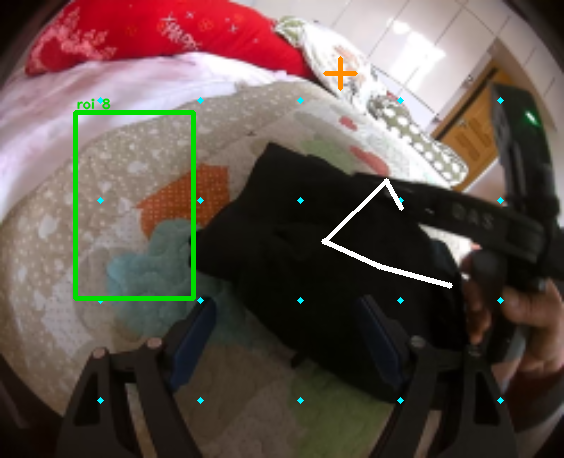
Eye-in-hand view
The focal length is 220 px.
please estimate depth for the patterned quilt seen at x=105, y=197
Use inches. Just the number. 5.0
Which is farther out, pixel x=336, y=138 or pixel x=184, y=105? pixel x=336, y=138
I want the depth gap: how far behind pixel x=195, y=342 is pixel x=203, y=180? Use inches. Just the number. 4.1
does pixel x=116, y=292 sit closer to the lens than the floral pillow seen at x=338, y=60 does yep
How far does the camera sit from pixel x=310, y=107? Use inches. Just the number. 16.0
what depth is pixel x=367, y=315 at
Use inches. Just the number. 3.6
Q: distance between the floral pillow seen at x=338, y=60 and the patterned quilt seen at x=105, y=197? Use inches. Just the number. 28.5
